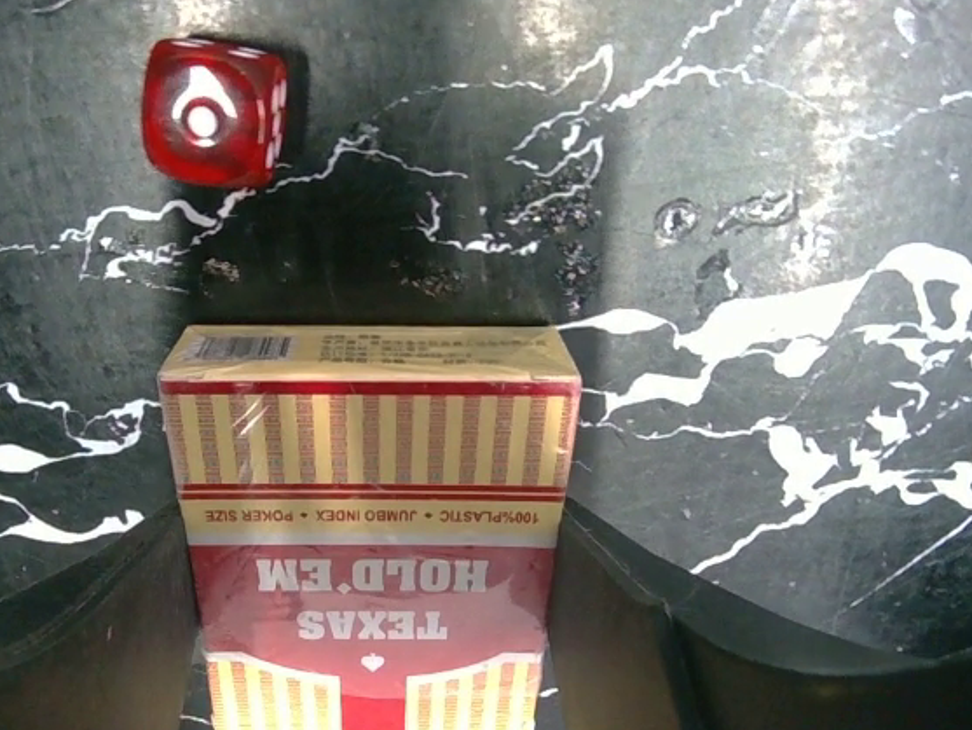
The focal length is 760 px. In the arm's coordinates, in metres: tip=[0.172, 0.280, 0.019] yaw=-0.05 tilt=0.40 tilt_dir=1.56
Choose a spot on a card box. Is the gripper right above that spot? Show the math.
Card box: pixel (367, 507)
Where the gripper would land: (375, 508)
Gap right in the picture: about -0.002 m
Gap up in the picture: about 0.014 m
Picture right, in the arm's axes = (cos(yaw), sin(yaw)) = (cos(-0.05), sin(-0.05)) = (0.999, -0.050)
Picture up, in the arm's axes = (-sin(yaw), cos(yaw)) = (0.050, 0.999)
Move = gap right * picture right + gap up * picture up = -0.002 * (0.999, -0.050) + 0.014 * (0.050, 0.999) = (-0.001, 0.014) m
Target = tip + move = (0.172, 0.280) + (-0.001, 0.014) = (0.171, 0.294) m
Length of the move = sqrt((-0.001)^2 + 0.014^2) = 0.014 m
Lined up (within 0.02 m)? 0.014 < 0.02, so yes
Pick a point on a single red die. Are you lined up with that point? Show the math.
Single red die: pixel (213, 112)
Where the gripper would land: (375, 508)
Gap right in the picture: about -0.022 m
Gap up in the picture: about 0.075 m
Picture right, in the arm's axes = (cos(yaw), sin(yaw)) = (cos(-0.05), sin(-0.05)) = (0.999, -0.050)
Picture up, in the arm's axes = (-sin(yaw), cos(yaw)) = (0.050, 0.999)
Move = gap right * picture right + gap up * picture up = -0.022 * (0.999, -0.050) + 0.075 * (0.050, 0.999) = (-0.018, 0.076) m
Target = tip + move = (0.172, 0.280) + (-0.018, 0.076) = (0.154, 0.356) m
Length of the move = sqrt((-0.018)^2 + 0.076^2) = 0.078 m
Lined up (within 0.02 m)? 0.078 >= 0.02, so no
